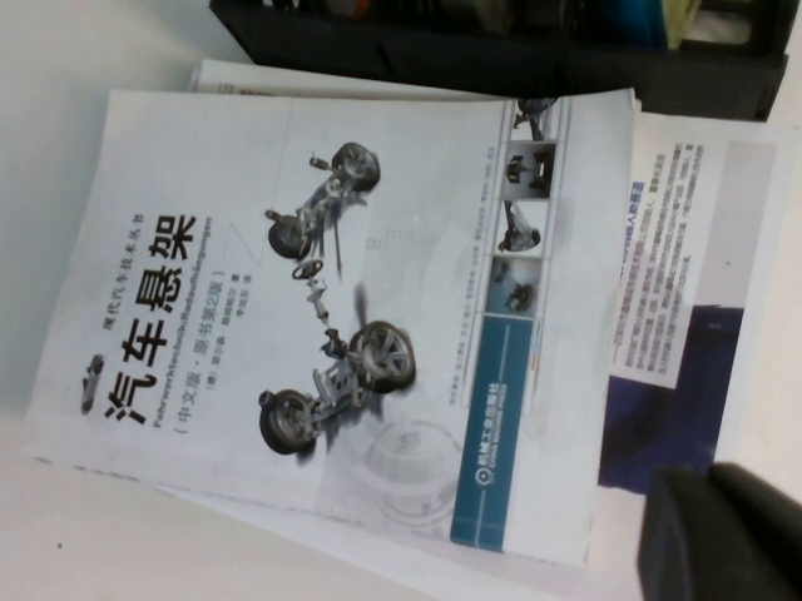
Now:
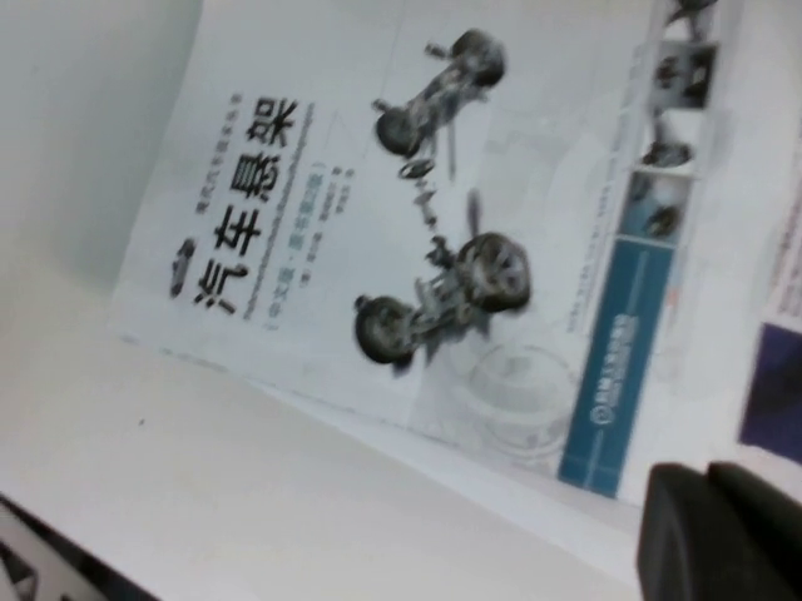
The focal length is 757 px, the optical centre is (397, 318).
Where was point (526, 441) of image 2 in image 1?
[421, 509]
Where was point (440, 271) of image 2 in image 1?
[334, 360]
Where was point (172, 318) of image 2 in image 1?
[84, 435]
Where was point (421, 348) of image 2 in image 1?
[322, 435]
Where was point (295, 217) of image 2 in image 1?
[198, 323]
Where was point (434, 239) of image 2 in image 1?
[327, 332]
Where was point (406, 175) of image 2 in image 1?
[299, 276]
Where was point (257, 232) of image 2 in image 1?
[163, 341]
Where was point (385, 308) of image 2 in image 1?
[287, 401]
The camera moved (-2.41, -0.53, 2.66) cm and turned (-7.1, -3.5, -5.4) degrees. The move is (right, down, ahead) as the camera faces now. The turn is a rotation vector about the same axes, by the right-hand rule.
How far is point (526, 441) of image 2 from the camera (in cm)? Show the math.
Same point in image 1: (421, 509)
Lens distortion: small
Without the rotation = (421, 509) rotated by (7.1, 3.5, 5.4) degrees = (453, 416)
Shift in x = 453 − 526 = -73 px
Pixels from centre = 453 − 397 = 56 px
Depth = (focal length × move right − pixels from centre × move ahead) ÷ shift = (757 × (-2.41) − 56 × 2.66) ÷ (-73) = (-1824.37 − 148.96) ÷ (-73) = -1973.33 ÷ (-73) = 27.0 cm
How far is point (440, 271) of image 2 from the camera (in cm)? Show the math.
Same point in image 1: (334, 360)
Lens distortion: small
Without the rotation = (334, 360) rotated by (7.1, 3.5, 5.4) degrees = (381, 262)
Shift in x = 381 − 440 = -59 px
Pixels from centre = 381 − 397 = -16 px
Depth = (focal length × move right − pixels from centre × move ahead) ÷ shift = (757 × (-2.41) − (-16) × 2.66) ÷ (-59) = (-1824.37 − (-42.56)) ÷ (-59) = -1781.81 ÷ (-59) = 30.2 cm
